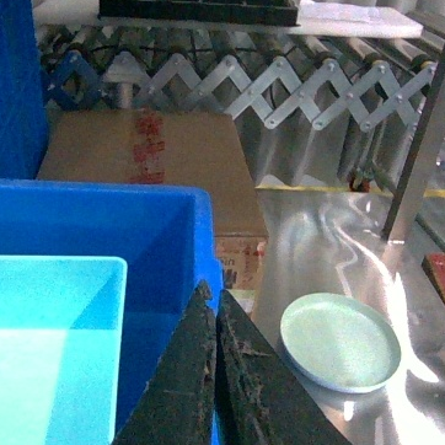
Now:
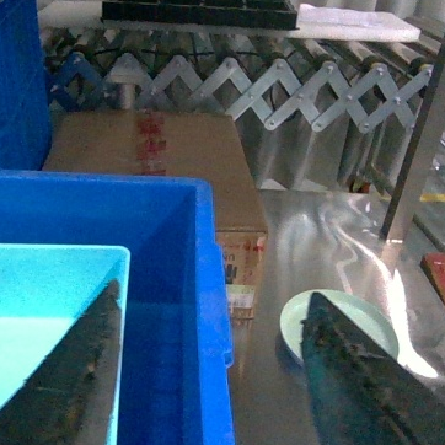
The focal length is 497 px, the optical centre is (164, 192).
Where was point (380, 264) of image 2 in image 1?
[381, 266]
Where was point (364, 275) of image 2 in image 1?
[365, 278]
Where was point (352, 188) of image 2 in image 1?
[352, 185]
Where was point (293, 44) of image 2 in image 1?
[293, 40]
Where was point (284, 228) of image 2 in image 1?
[285, 229]
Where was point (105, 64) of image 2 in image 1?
[102, 61]
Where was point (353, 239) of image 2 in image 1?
[354, 240]
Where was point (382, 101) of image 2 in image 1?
[384, 99]
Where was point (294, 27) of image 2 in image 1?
[294, 24]
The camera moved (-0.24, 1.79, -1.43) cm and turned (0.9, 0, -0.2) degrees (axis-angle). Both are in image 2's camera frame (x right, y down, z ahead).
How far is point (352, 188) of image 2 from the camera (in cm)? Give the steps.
In image 1: (352, 185)
Lens distortion: small
With the camera's turn undone = (352, 185) rotated by (-0.9, 0, 0.2) degrees = (352, 193)
Parallax in y = 193 - 188 = 5 px, too small to triangulate
Depth by eye ≈ 197.9 cm
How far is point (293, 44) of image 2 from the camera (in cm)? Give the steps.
In image 1: (293, 40)
Lens distortion: small
With the camera's turn undone = (293, 40) rotated by (-0.9, 0, 0.2) degrees = (293, 49)
Parallax in y = 49 - 44 = 5 px, too small to triangulate
Depth by eye ≈ 122.4 cm
